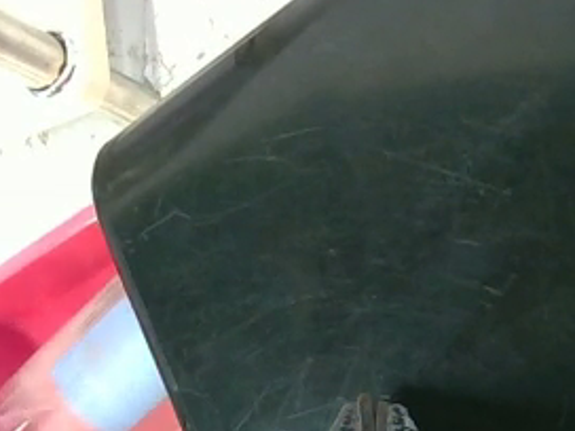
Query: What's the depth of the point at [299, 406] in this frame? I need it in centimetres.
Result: 16.1 cm from the camera.
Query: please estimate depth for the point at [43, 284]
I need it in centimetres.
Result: Roughly 24.3 cm from the viewpoint.
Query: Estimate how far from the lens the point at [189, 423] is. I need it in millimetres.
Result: Somewhere near 172 mm.
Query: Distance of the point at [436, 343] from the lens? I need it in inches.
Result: 5.9 in, roughly.
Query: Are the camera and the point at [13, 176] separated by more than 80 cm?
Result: no
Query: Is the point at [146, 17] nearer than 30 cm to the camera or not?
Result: no
